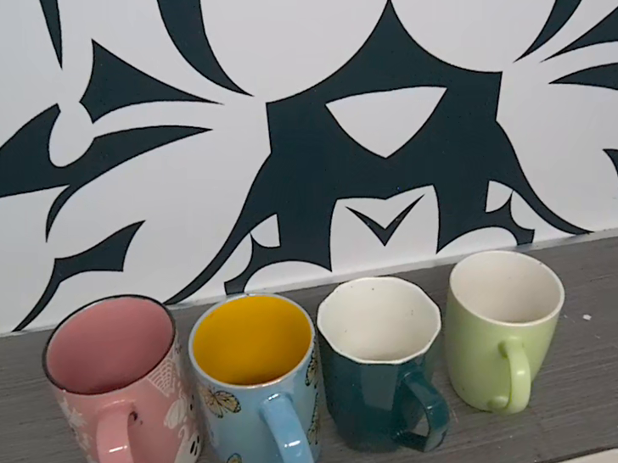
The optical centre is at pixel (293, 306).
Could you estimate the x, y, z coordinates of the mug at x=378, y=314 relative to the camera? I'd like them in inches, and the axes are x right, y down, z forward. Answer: (1.8, 0.7, 17.0)
